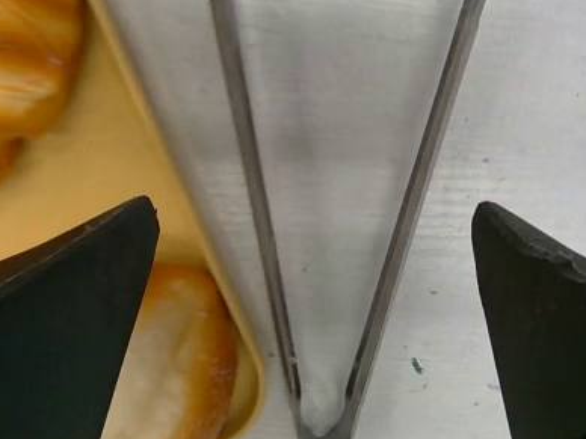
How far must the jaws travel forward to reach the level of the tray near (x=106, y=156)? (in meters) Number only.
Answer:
0.06
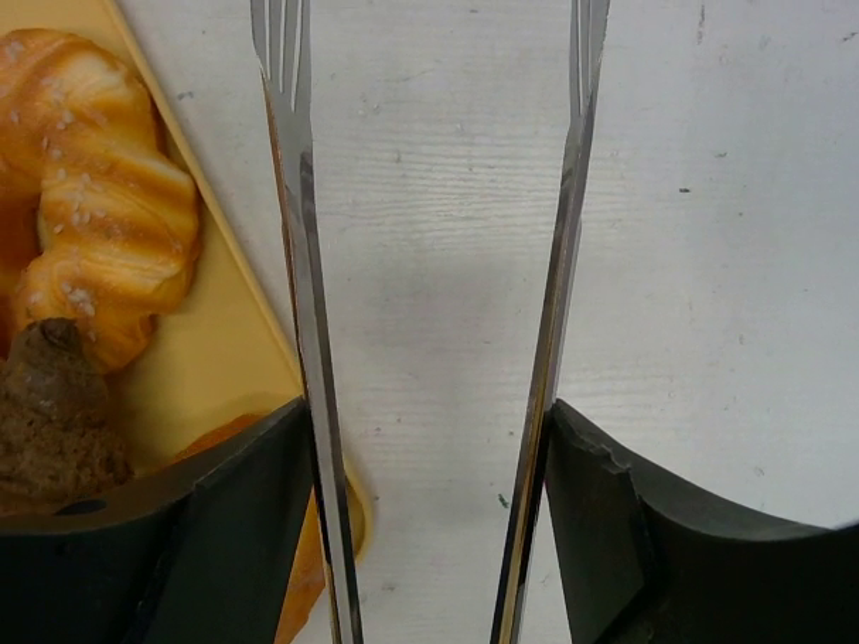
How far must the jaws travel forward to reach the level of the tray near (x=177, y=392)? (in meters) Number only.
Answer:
0.06
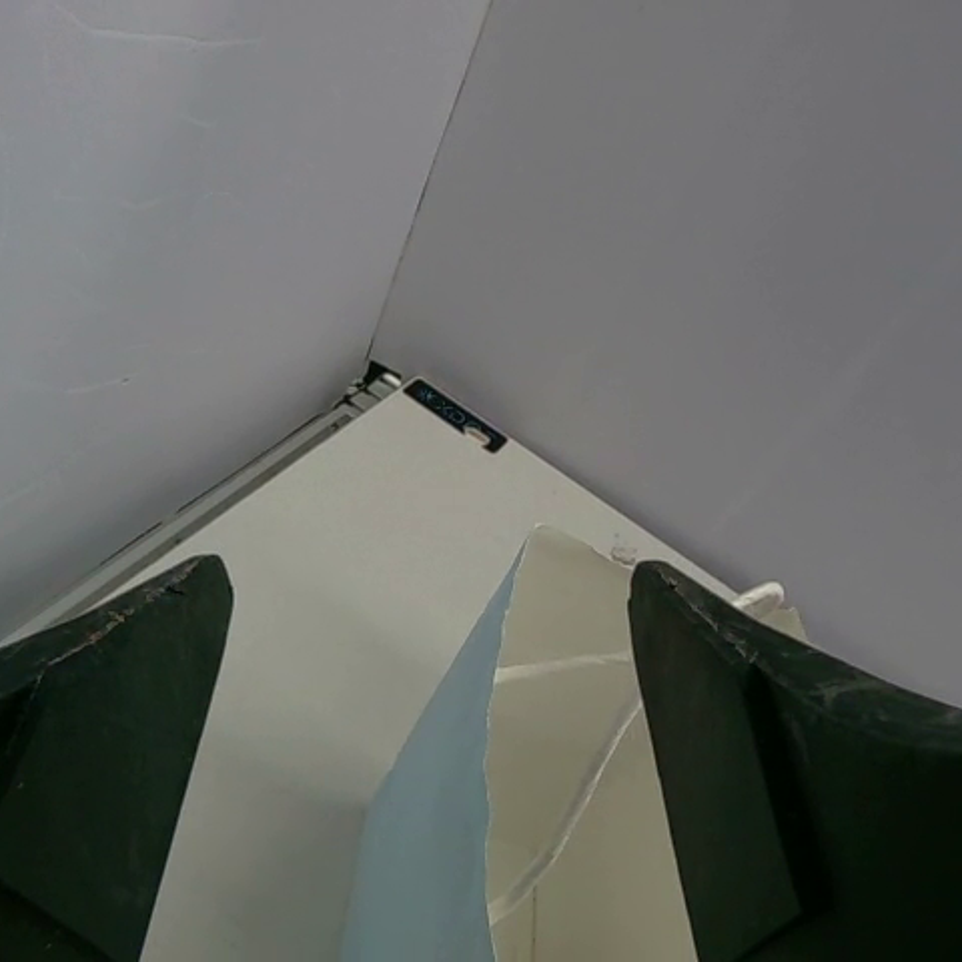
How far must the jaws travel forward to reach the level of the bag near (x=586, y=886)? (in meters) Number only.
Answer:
0.03
